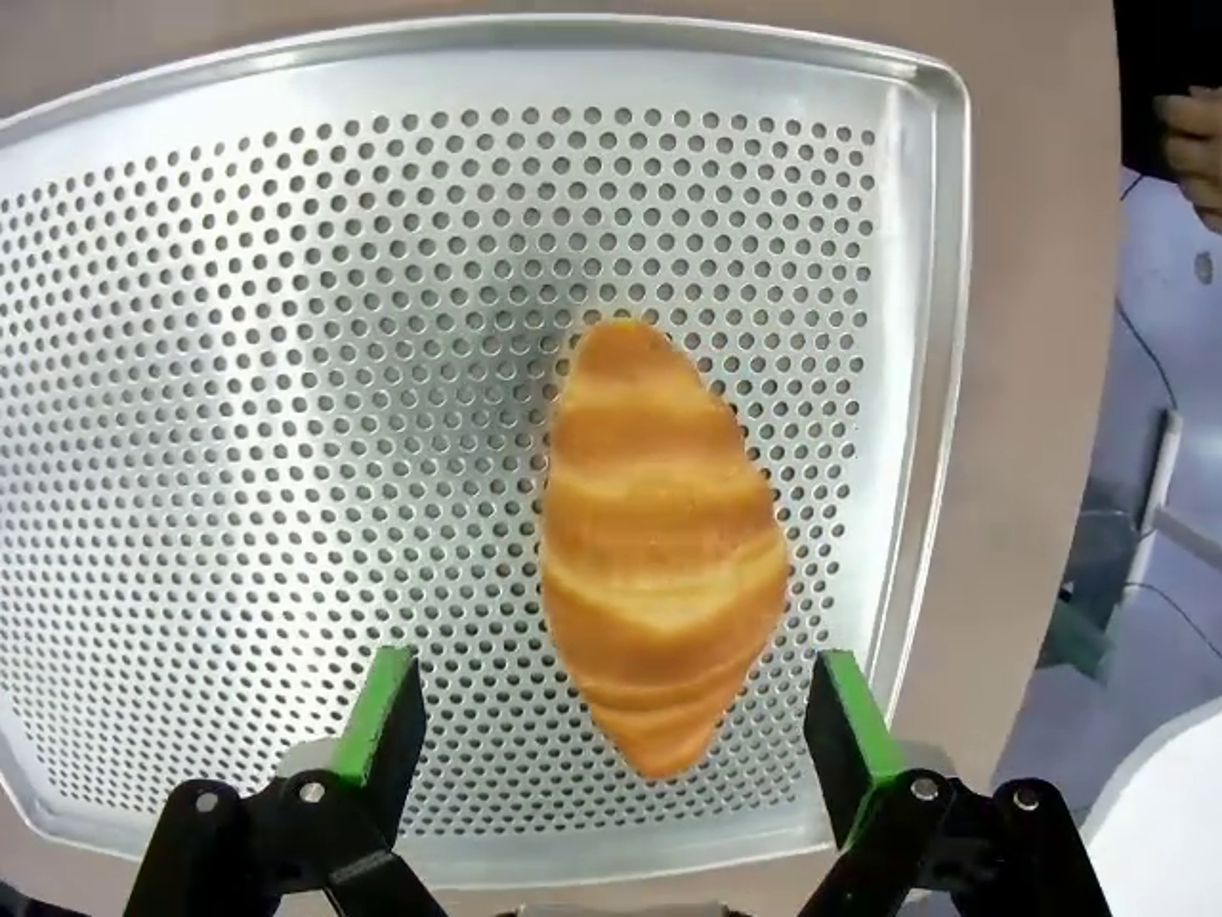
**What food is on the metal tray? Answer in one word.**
Croissant

**How wide should I open the fingers to get around the golden croissant seen at (659, 543)? Report lengths in centimetres. Tell me briefly.**
I'd put it at 6.6 centimeters.

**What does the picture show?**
A golden-brown croissant lies on a perforated metal tray, with the black and green jaws of a gripper reaching in from the bottom.

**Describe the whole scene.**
A silver metal tray full of small round holes sits on a brownish surface, with a single croissant on it. Two black gripper jaws with green parts are open at the bottom of the view. On the right, past the edge of the surface, are part of a hand, some cables and a white object.

